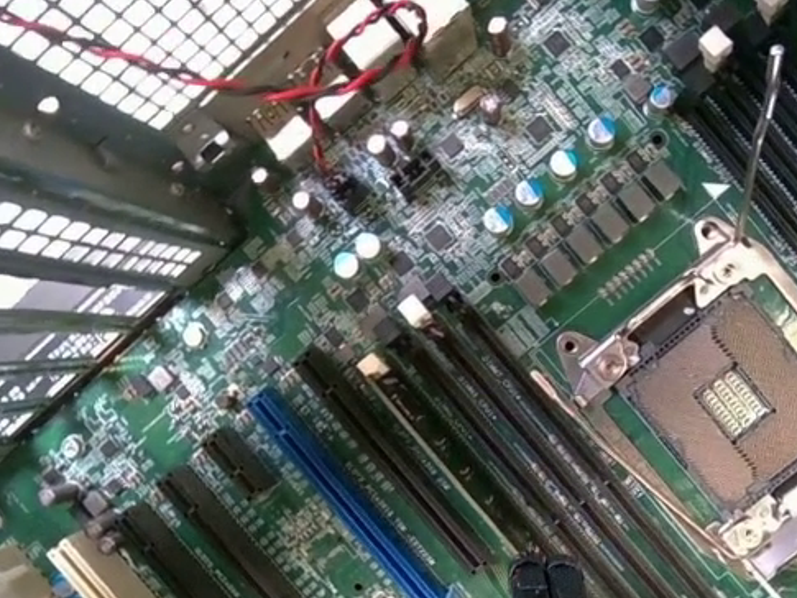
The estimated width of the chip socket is 0.05 m.
